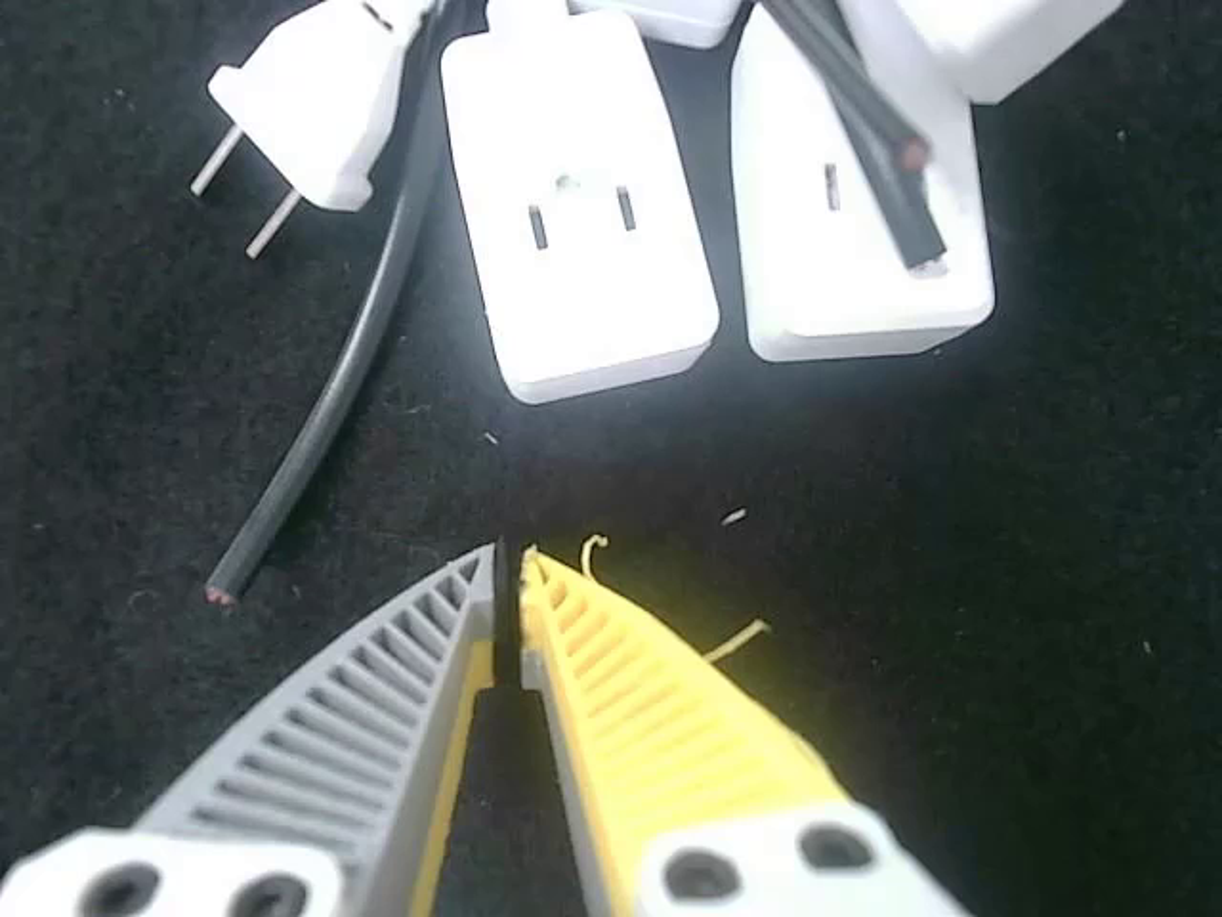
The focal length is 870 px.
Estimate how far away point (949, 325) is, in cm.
12.1
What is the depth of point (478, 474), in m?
0.133
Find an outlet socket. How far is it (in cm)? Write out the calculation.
Position in the image: (573, 222)
Opposite edges: (466, 219), (682, 170)
Size in pixels = √((682 − 466)² + (219 − 170)²) = 221 px
Actual size ≈ 3.1 cm
Depth = focal length × actual size / size in pixels = 870 × 3.1 / 221 = 12.2 cm
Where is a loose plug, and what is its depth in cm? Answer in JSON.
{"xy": [316, 104], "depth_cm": 12.1}
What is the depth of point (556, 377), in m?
0.118
